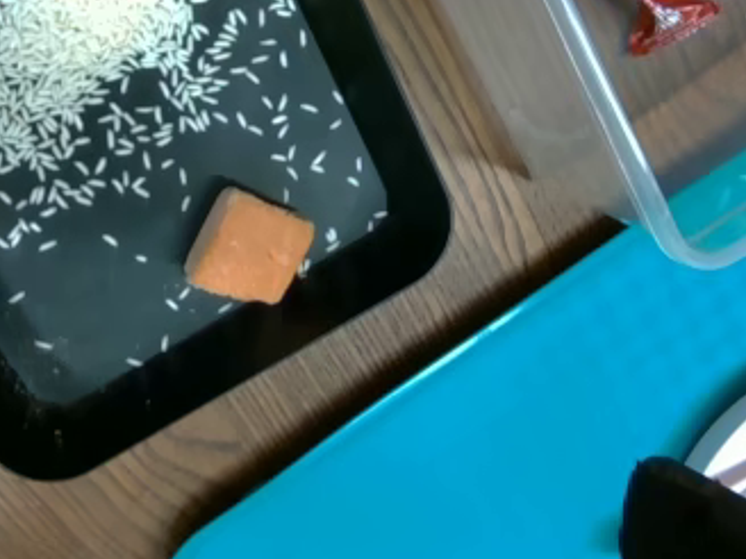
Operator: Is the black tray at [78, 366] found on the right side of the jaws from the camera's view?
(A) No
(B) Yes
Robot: A
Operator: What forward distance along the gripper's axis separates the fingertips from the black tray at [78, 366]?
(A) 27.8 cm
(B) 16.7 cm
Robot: B
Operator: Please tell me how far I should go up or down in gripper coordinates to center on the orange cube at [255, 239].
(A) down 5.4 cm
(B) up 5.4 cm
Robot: A
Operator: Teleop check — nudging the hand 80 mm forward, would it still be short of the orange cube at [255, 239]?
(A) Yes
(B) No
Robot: A
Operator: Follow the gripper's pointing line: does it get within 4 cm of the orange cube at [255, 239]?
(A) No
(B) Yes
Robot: A
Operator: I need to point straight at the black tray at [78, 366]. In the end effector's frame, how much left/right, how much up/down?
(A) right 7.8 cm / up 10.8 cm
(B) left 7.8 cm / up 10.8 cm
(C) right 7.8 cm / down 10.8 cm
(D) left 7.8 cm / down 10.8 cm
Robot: D
